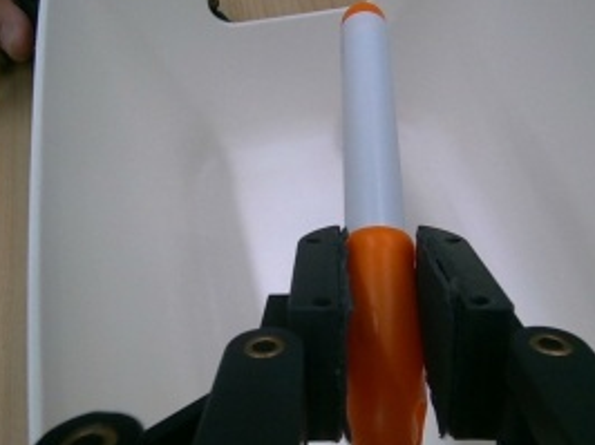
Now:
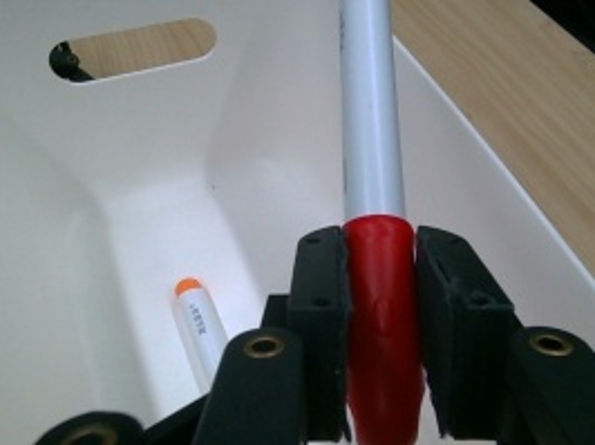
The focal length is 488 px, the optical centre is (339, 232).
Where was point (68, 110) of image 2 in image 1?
[215, 51]
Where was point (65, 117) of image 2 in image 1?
[212, 58]
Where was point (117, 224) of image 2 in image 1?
[242, 176]
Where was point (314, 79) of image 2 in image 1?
[481, 40]
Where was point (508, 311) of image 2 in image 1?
on the gripper
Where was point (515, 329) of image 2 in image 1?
on the gripper
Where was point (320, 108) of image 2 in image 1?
[481, 74]
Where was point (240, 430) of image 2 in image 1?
on the gripper
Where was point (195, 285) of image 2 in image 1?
hidden
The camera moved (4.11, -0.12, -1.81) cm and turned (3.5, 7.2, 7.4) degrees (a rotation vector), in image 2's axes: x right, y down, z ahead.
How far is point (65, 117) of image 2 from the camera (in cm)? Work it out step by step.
Same point in image 1: (212, 58)
Lens distortion: small
Without the rotation = (212, 58) rotated by (-3.5, -7.2, -7.4) degrees = (127, 106)
Parallax in x = 127 - 65 = 62 px
Pixels from centre = 127 - 339 = -212 px
Depth = (focal length × move right - pixels from centre × move ahead) / parallax = (488 × 4.11 - (-212) × (-1.81)) / 62 = (2005.68 - 383.72) / 62 = 1621.96 / 62 = 26.2 cm
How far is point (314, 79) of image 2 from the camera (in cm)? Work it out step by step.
Same point in image 1: (481, 40)
Lens distortion: small
Without the rotation = (481, 40) rotated by (-3.5, -7.2, -7.4) degrees = (392, 66)
Parallax in x = 392 - 314 = 78 px
Pixels from centre = 392 - 339 = 53 px
Depth = (focal length × move right - pixels from centre × move ahead) / parallax = (488 × 4.11 - 53 × (-1.81)) / 78 = (2005.68 - (-95.93)) / 78 = 2101.61 / 78 = 26.9 cm
